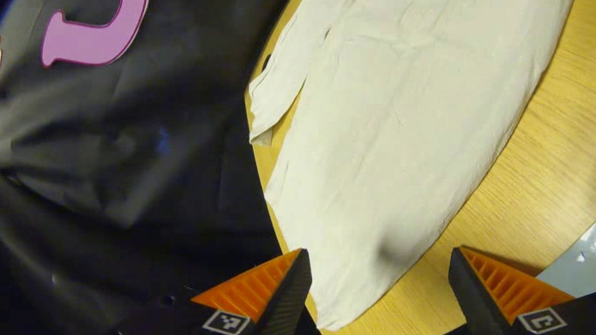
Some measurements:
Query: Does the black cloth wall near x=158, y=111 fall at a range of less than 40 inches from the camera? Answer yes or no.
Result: yes
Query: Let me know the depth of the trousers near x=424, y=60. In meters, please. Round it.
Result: approximately 0.18 meters
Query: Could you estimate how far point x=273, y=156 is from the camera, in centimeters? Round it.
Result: approximately 44 centimeters
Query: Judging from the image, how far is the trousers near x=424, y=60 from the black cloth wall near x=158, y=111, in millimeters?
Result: approximately 668 millimeters
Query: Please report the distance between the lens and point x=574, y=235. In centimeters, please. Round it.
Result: approximately 8 centimeters
